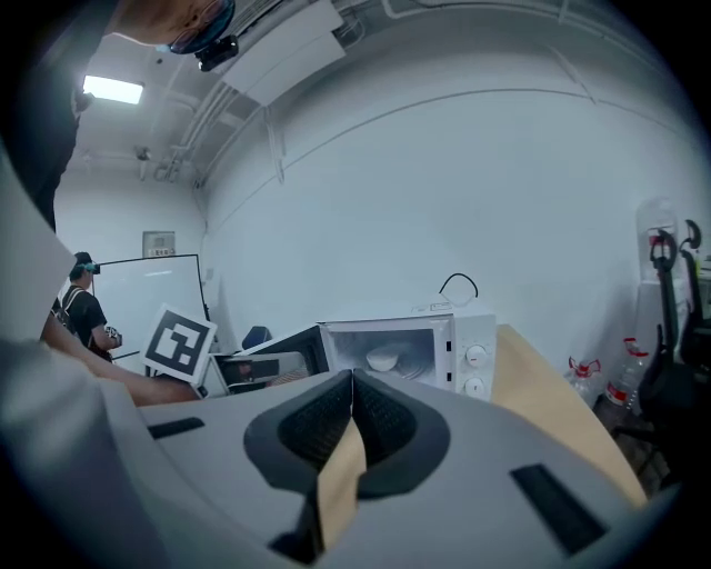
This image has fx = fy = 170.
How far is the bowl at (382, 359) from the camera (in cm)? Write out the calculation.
Actual size ≈ 9.1 cm
Edge pixels: (367, 360), (398, 357)
Size in the image = √((398 − 367)² + (360 − 357)²) = 31 px
Depth = focal length × actual size / size in the image = 170 × 9.1 / 31 = 49.9 cm
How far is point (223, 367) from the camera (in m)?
0.137
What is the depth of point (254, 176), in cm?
127.5
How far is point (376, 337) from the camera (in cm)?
61.9
